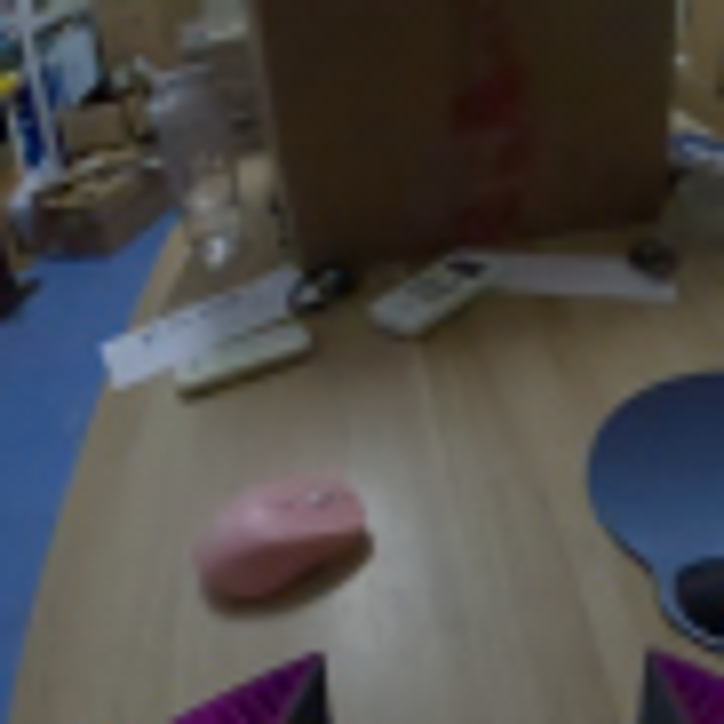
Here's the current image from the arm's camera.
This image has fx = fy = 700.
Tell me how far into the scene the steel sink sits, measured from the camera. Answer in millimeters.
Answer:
Not found.
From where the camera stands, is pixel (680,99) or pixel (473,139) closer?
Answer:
Pixel (473,139).
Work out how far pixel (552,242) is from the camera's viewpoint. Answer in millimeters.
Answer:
Approximately 704 mm.
